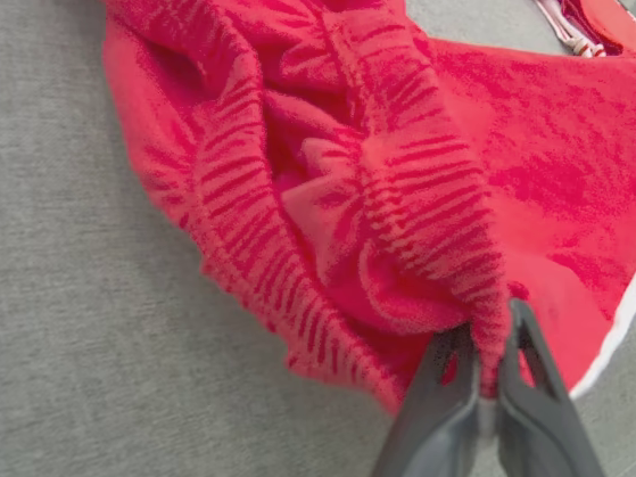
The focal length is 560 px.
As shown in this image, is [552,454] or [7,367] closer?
[552,454]

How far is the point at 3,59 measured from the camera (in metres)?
0.18

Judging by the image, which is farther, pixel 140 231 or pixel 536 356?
pixel 140 231

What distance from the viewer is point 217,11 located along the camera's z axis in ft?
0.53

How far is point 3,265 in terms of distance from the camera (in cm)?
15.1

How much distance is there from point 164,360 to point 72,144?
6.7 centimetres

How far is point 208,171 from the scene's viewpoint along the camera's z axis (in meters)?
0.13

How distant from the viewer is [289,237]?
120 millimetres

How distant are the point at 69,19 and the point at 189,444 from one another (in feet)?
0.45

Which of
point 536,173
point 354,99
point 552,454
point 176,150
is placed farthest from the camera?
point 536,173

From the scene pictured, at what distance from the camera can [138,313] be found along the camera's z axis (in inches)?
6.22

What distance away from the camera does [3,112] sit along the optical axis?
173mm

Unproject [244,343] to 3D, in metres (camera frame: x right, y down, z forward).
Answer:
(-0.020, 0.029, 0.165)

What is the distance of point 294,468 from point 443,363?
0.08 metres

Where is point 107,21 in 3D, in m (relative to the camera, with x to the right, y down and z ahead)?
(-0.060, -0.064, 0.190)

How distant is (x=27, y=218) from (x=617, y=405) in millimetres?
229

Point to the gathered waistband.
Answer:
(426, 236)

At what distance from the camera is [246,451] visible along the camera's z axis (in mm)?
151
